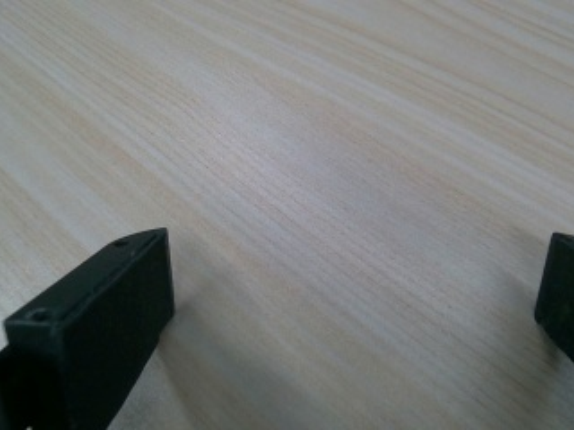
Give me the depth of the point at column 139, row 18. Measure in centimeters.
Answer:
The point at column 139, row 18 sits 15.5 centimeters from the camera.
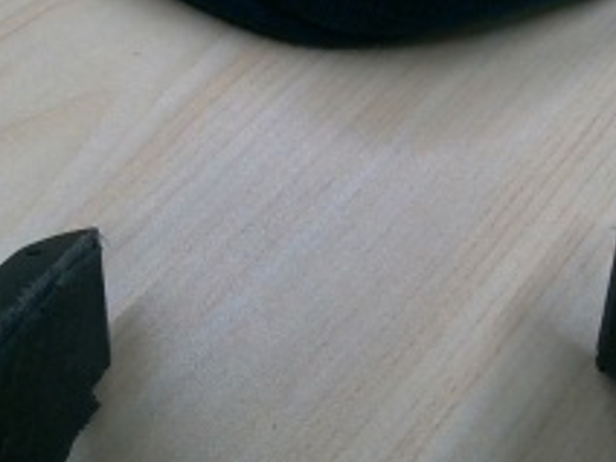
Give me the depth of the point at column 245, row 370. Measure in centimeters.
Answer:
The point at column 245, row 370 sits 10.7 centimeters from the camera.
